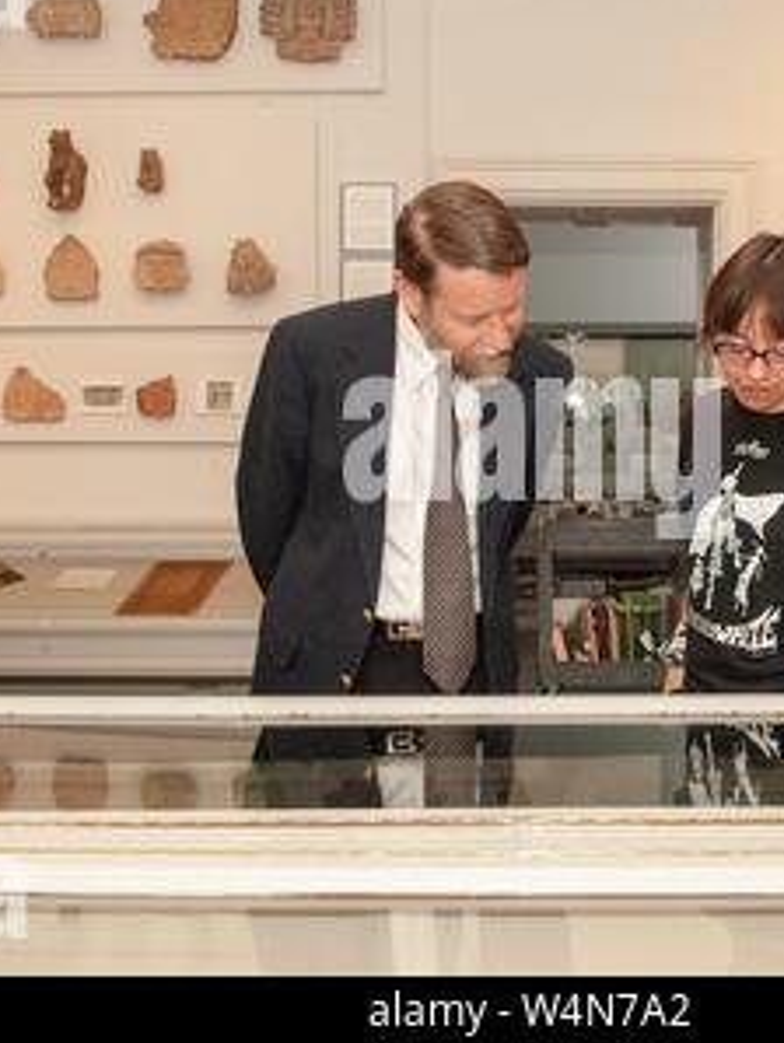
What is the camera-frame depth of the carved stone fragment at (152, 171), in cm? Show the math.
Edge pixels: (150, 147), (150, 196)
Actual size across the line of sight: about 16.7 cm
Apparent size = 196 - 147 = 49 px
Focal length: about 1520 px
Depth = focal length * actual size / apparent size = 1520 * 16.7 / 49 = 518.0 cm
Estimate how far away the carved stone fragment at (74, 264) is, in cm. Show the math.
Edge pixels: (71, 234), (71, 303)
Actual size across the line of sight: about 23.7 cm
Apparent size = 303 - 234 = 69 px
Depth = focal length * actual size / apparent size = 1520 * 23.7 / 69 = 522.1 cm
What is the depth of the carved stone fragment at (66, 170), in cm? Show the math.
Edge pixels: (68, 129), (61, 213)
Actual size across the line of sight: about 28.9 cm
Apparent size = sqrt((68 - 61)^2 + (213 - 129)^2) = 84 px
Depth = focal length * actual size / apparent size = 1520 * 28.9 / 84 = 523.0 cm
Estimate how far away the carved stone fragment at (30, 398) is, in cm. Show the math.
Edge pixels: (1, 404), (66, 404)
Actual size across the line of sight: about 22.5 cm
Apparent size = 66 - 1 = 65 px
Depth = focal length * actual size / apparent size = 1520 * 22.5 / 65 = 526.2 cm
